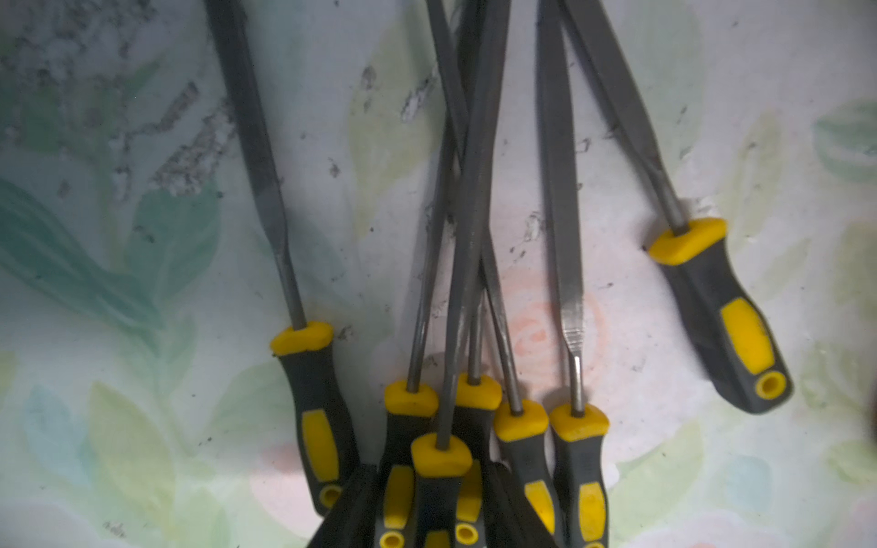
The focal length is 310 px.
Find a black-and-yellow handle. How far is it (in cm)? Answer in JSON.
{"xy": [726, 326], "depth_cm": 8.4}
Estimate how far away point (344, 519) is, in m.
0.07
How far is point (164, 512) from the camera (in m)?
0.11
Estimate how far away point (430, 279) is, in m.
0.09
